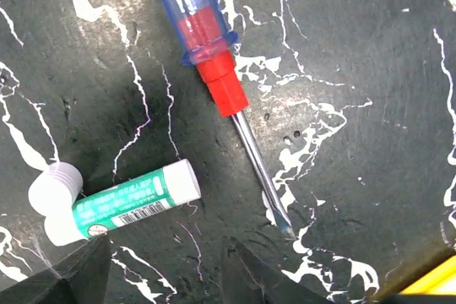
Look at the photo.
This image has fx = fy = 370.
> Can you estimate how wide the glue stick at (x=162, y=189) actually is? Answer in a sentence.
Measured across, the glue stick at (x=162, y=189) comes to 0.7 inches.
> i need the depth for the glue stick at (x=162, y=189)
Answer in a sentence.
The distance from the camera to the glue stick at (x=162, y=189) is 6.5 inches.
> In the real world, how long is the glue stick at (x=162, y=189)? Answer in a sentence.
The estimated length of the glue stick at (x=162, y=189) is 3.0 inches.
